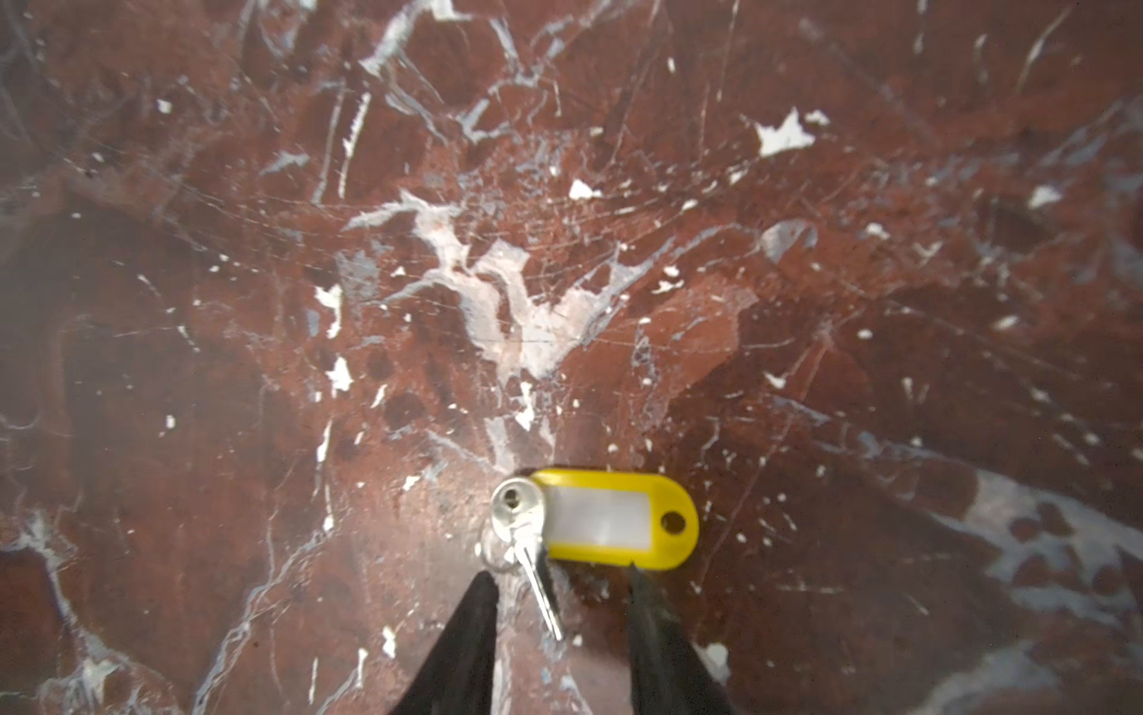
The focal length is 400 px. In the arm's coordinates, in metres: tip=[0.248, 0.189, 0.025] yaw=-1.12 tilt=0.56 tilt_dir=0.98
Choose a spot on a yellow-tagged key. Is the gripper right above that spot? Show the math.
Yellow-tagged key: at (615, 517)
Where the gripper would land: (568, 561)
Gap right in the picture ≈ 0.012 m
Gap up in the picture ≈ 0.012 m
Picture right, in the arm's axes = (cos(yaw), sin(yaw)) = (cos(-1.12), sin(-1.12)) = (0.436, -0.900)
Picture up, in the arm's axes = (-sin(yaw), cos(yaw)) = (0.900, 0.436)
Move = gap right × picture right + gap up × picture up = 0.012 × (0.436, -0.900) + 0.012 × (0.900, 0.436) = (0.016, -0.006) m
Target = tip + move = (0.248, 0.189) + (0.016, -0.006) = (0.264, 0.183) m
Distance to move = √(0.016² + (-0.006)²) = 0.017 m
Lined up (within 0.02 m)? 0.017 < 0.02, so yes
